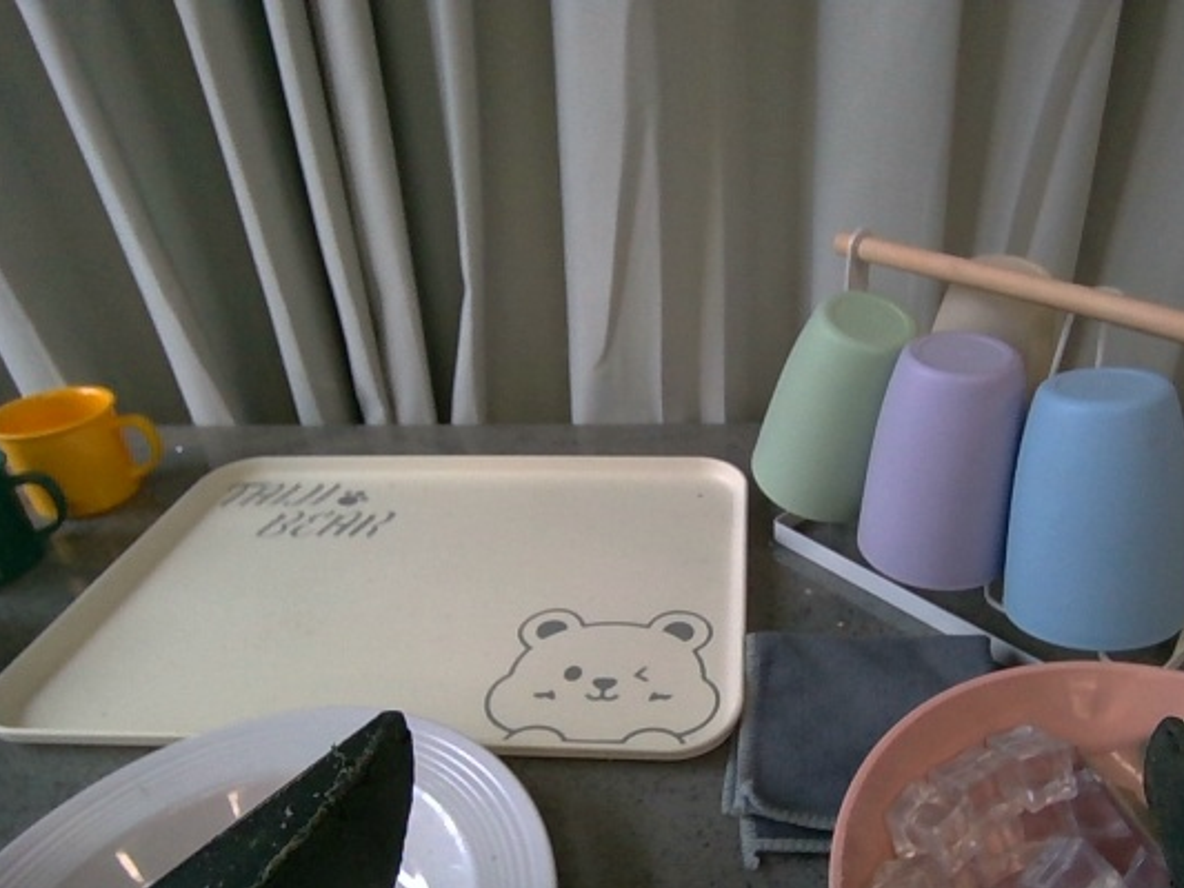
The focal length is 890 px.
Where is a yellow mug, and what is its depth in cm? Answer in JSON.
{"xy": [74, 447], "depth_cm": 57.5}
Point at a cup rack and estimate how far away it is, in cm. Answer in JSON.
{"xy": [1087, 298], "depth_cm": 42.0}
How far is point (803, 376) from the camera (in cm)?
44.2
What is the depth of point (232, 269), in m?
0.661
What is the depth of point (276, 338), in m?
0.681
